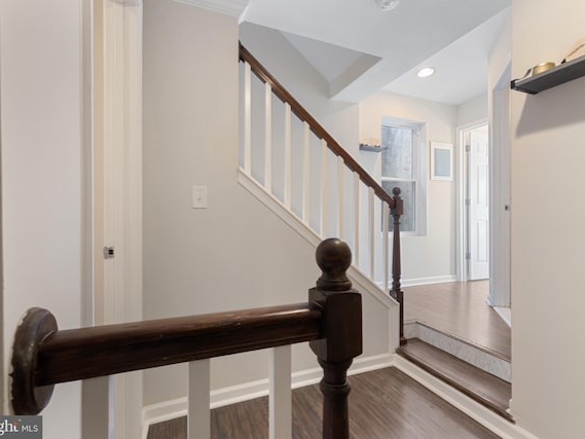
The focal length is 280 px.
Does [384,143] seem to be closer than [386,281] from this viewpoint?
No

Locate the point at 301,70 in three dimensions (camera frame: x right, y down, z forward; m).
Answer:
(0.10, -1.51, 2.83)

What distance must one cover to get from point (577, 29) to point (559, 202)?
71 centimetres

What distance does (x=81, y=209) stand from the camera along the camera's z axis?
0.59 metres

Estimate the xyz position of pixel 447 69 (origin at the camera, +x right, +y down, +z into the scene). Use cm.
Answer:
(179, -172, 317)

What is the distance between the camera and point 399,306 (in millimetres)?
2169

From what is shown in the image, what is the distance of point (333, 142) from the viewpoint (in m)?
2.02

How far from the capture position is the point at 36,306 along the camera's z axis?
406 mm

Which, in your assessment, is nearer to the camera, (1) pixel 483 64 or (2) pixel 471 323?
(2) pixel 471 323

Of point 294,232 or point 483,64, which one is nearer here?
point 294,232

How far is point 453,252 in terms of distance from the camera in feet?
13.1

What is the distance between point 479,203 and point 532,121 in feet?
10.2

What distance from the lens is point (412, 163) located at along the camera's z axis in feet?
13.2

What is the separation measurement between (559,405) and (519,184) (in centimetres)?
100

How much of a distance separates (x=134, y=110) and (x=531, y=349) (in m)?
2.15

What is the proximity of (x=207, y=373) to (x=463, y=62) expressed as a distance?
12.6 feet

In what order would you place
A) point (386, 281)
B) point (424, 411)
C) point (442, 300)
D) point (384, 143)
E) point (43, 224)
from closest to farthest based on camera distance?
point (43, 224), point (424, 411), point (386, 281), point (442, 300), point (384, 143)

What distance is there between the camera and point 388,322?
214 cm

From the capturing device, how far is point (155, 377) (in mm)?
1612

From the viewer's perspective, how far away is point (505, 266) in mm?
2743

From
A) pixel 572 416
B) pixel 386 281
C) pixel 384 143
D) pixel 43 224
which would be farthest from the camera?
pixel 384 143

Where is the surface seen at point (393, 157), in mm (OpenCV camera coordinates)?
(1422, -866, 3894)

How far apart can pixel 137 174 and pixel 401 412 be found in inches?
76.0
